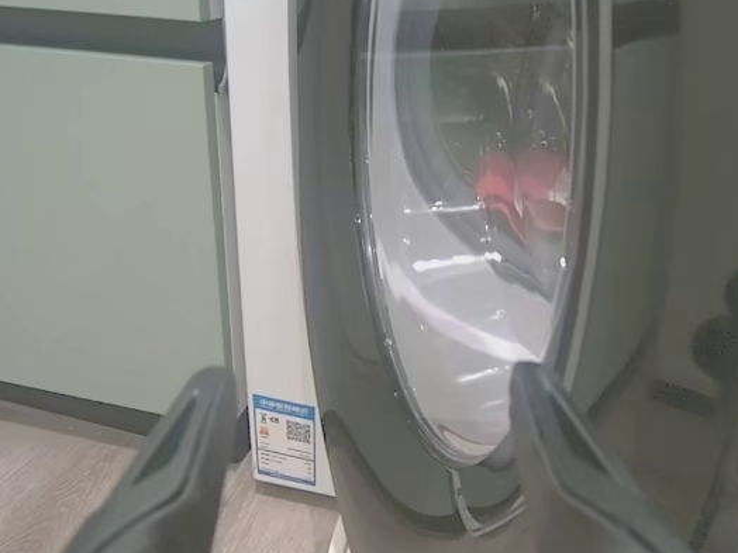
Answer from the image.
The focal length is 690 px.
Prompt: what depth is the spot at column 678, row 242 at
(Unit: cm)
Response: 9.7 cm.

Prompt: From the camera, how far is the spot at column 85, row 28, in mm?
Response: Somewhere near 640 mm.

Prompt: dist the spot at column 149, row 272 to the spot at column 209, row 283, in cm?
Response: Close to 6.7 cm.

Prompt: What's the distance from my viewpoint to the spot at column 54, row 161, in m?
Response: Roughly 0.698 m.

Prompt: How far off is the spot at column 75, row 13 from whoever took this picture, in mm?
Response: Estimated at 634 mm.

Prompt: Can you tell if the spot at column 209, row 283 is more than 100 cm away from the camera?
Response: No.

